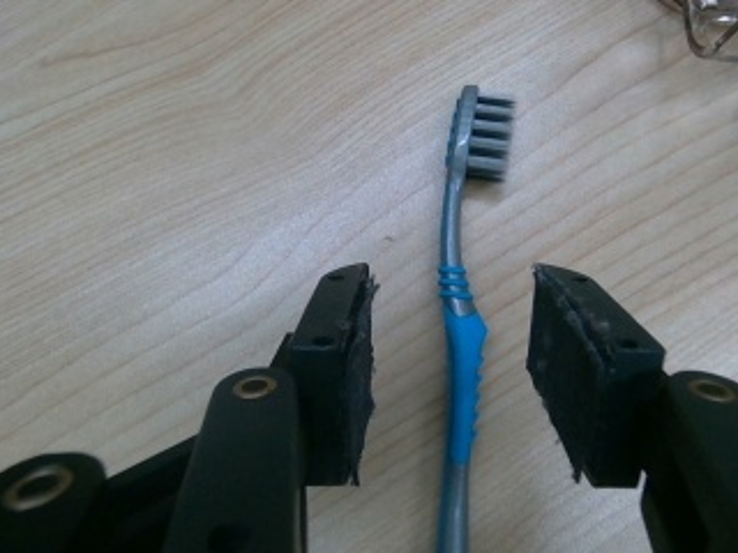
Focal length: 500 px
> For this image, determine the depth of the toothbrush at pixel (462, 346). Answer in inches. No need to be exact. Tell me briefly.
The distance between the lens and the toothbrush at pixel (462, 346) is 5 inches.
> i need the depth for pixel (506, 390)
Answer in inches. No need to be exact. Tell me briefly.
Looking through the camera, pixel (506, 390) is about 5 inches away.
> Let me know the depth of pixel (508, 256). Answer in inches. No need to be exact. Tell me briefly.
Pixel (508, 256) appears at a camera distance of 6 inches.
